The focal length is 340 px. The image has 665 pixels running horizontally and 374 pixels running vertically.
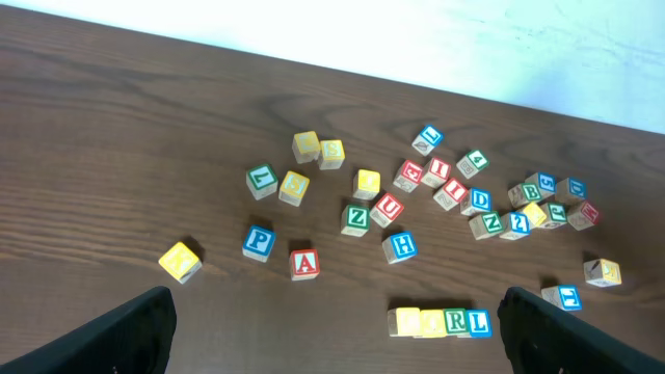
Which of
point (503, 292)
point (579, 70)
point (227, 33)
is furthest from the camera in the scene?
point (579, 70)

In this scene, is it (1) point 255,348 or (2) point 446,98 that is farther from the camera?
(2) point 446,98

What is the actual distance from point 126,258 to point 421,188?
0.392m

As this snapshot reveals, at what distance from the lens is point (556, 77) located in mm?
567

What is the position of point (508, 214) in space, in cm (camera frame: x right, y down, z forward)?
(25.0, 3.9, 48.5)

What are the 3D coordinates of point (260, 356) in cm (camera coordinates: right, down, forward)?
(-8.1, 18.5, 36.6)

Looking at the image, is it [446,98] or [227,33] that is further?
[446,98]

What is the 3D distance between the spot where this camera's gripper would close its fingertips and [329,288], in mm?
330

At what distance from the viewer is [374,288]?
42.5 centimetres

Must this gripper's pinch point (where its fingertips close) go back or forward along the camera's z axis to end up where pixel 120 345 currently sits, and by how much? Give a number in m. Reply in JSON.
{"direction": "back", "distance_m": 0.023}

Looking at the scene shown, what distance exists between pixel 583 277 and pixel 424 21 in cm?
44.7

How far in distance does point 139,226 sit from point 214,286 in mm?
114

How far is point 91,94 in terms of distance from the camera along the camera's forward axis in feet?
1.484

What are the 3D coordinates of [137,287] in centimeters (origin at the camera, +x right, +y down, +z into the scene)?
(-21.7, 11.0, 36.8)

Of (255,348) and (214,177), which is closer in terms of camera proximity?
(255,348)

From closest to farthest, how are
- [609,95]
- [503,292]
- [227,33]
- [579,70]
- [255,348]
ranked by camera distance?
1. [255,348]
2. [503,292]
3. [227,33]
4. [579,70]
5. [609,95]

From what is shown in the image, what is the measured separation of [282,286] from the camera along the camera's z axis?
402 millimetres

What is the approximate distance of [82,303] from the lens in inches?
13.80

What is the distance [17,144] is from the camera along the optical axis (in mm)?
403

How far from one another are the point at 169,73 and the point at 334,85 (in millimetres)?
248

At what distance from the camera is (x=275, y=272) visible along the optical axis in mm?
407

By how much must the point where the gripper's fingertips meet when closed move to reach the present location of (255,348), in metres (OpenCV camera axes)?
(-0.087, 0.143, 0.273)

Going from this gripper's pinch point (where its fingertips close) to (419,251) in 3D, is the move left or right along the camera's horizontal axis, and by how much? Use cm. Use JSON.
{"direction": "right", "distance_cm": 11.5}

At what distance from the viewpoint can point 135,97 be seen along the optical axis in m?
0.464

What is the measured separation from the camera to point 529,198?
0.501 metres

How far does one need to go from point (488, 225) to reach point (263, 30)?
434 mm

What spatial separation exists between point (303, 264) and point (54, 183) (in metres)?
0.310
